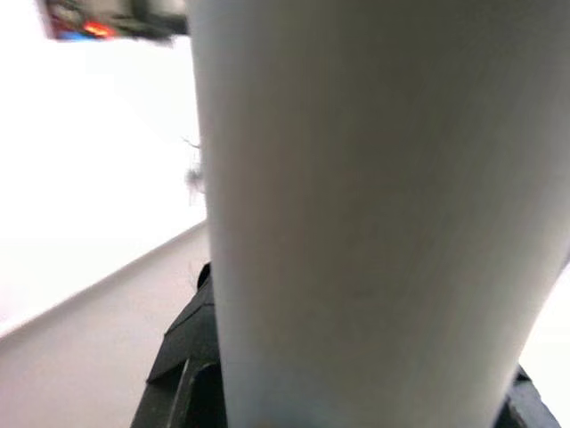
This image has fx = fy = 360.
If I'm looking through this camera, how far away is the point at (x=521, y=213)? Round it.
2 in from the camera.
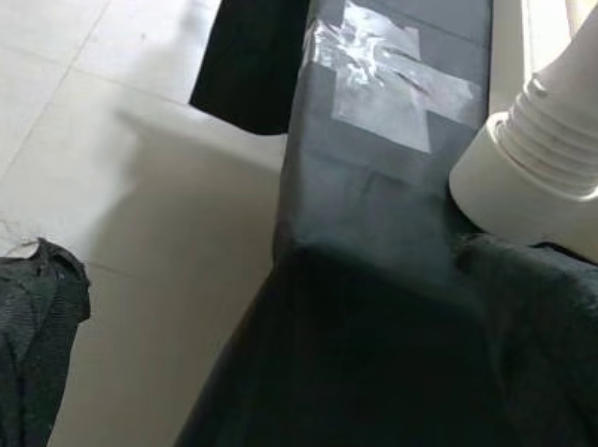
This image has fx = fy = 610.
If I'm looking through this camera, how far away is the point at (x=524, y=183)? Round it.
10 in from the camera.
